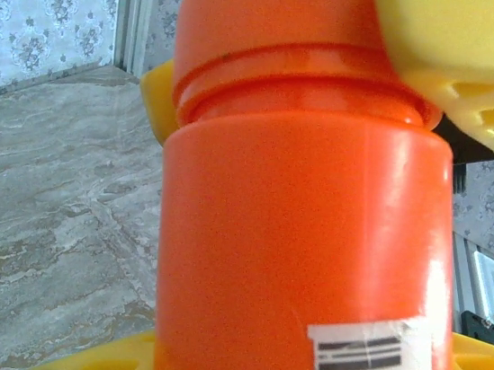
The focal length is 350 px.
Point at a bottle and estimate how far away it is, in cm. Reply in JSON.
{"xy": [302, 263], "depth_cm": 4.7}
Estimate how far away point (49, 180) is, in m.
0.41
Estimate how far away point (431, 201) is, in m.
0.05
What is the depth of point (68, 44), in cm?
57.9
